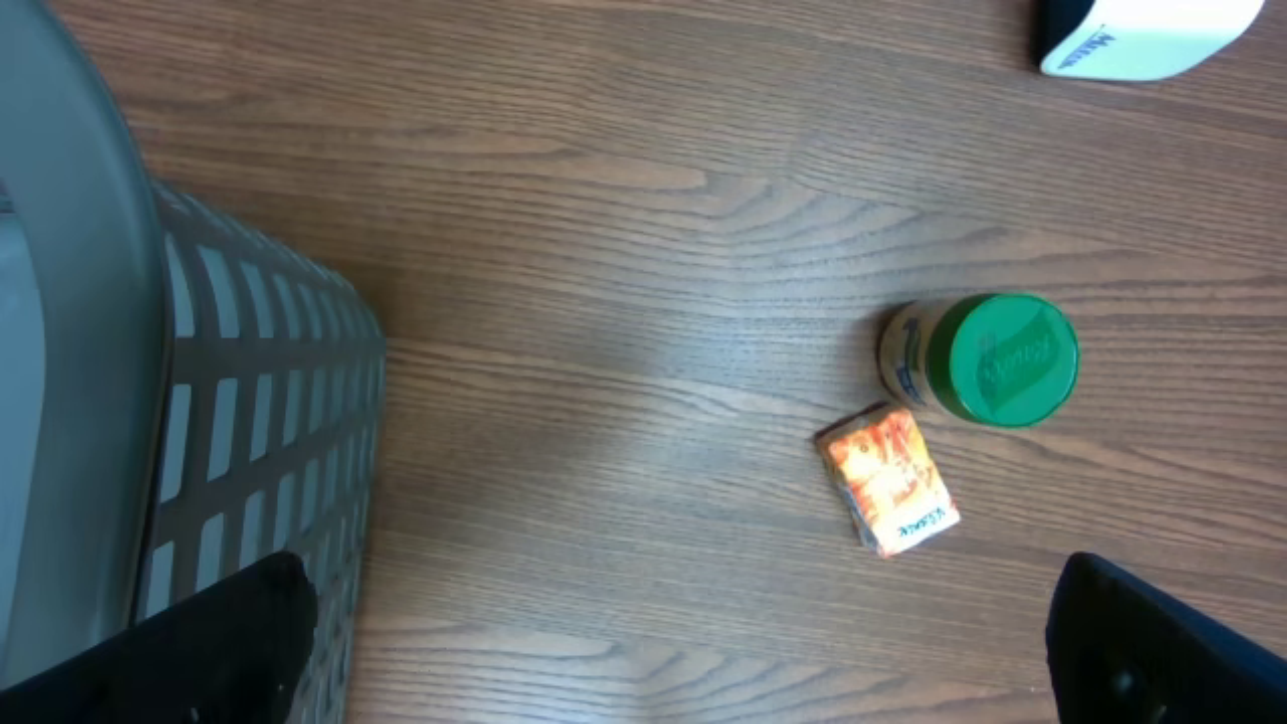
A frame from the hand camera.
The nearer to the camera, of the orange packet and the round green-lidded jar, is the round green-lidded jar.
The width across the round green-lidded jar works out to 6.1 cm.
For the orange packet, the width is 5.2 cm.
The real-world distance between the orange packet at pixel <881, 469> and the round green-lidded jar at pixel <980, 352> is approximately 8.9 cm.
